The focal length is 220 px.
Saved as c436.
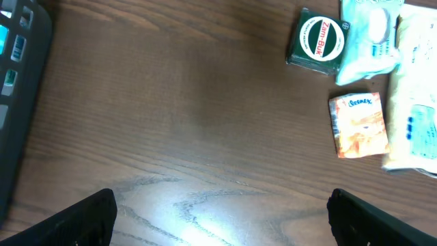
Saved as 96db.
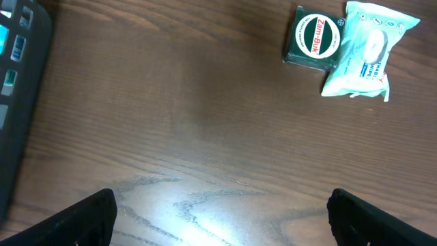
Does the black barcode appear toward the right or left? left
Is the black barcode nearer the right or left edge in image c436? right
